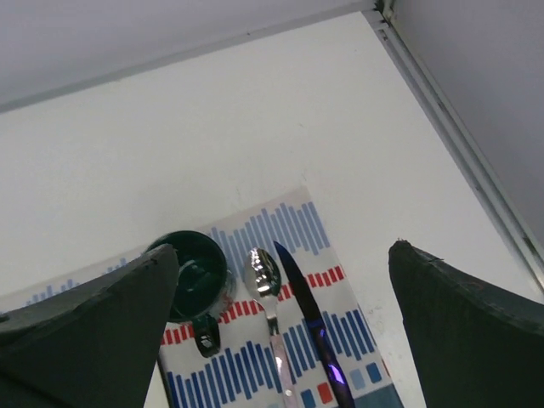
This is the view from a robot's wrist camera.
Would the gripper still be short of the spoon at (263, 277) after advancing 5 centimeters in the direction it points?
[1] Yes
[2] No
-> 1
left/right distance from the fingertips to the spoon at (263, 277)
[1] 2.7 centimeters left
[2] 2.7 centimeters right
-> 1
